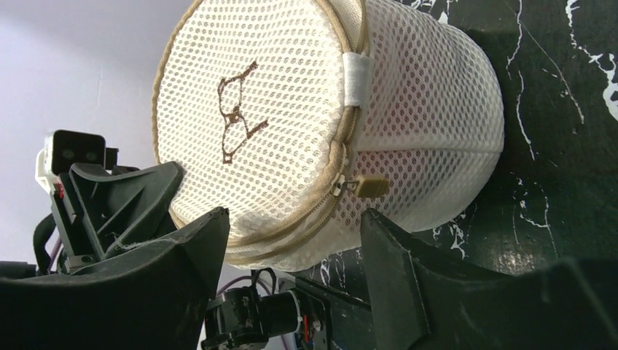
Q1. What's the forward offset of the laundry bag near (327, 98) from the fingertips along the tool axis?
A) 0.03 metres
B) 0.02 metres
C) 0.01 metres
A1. A

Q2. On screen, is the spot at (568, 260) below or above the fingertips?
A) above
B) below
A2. B

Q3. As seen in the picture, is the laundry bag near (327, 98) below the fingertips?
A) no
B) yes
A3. A

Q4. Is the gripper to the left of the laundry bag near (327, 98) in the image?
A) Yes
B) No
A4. A

